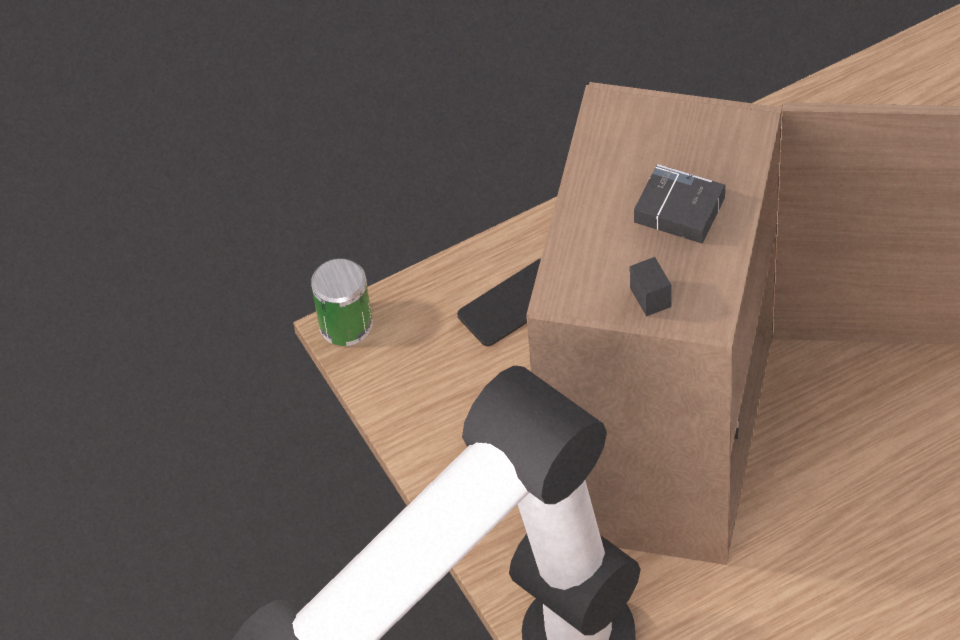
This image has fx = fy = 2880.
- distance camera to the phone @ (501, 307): 396 centimeters
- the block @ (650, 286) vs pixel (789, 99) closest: the block @ (650, 286)
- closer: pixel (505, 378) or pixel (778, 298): pixel (505, 378)
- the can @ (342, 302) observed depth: 386 centimeters
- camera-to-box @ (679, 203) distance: 341 centimeters
